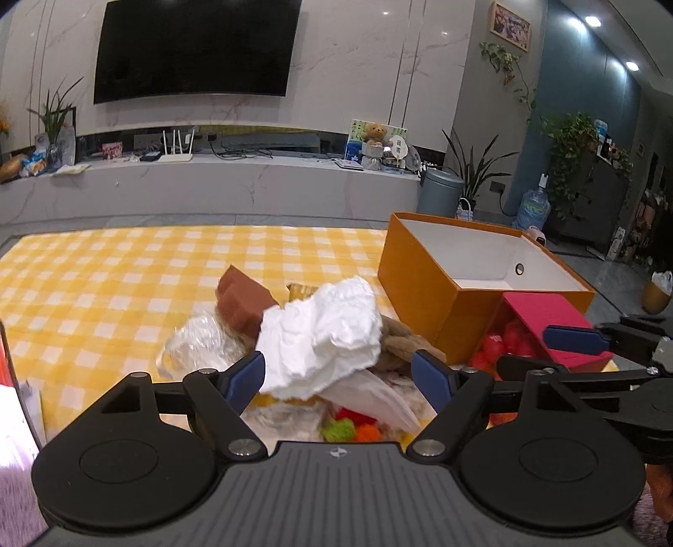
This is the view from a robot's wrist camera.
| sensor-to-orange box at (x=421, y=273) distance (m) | 0.38 |
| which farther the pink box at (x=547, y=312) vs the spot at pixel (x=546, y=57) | spot at pixel (x=546, y=57) |
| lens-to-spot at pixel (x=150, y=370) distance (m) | 0.28 |
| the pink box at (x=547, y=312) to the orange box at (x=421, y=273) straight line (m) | 0.16 |
